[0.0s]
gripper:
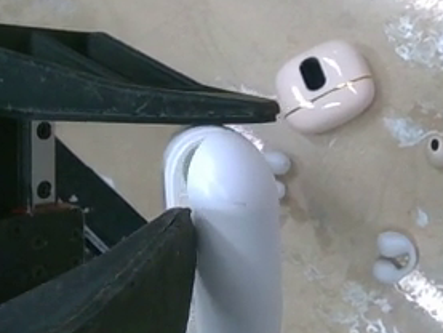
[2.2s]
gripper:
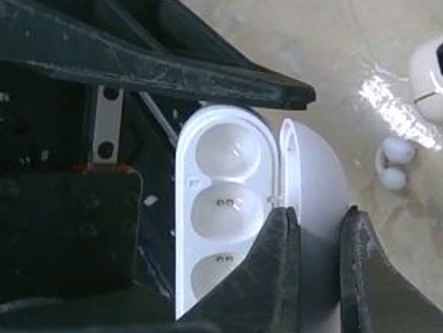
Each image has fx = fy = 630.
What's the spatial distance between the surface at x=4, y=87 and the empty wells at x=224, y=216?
0.081 m

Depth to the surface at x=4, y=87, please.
0.192 m

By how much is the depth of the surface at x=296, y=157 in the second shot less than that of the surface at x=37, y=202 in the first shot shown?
0.077 m

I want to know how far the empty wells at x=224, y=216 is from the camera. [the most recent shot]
0.153 m

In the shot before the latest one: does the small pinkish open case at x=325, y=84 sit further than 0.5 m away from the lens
no

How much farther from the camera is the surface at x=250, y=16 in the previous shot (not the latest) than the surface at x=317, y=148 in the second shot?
0.238 m

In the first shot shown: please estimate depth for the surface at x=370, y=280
0.340 m

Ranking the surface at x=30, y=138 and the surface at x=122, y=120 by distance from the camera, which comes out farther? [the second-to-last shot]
the surface at x=30, y=138

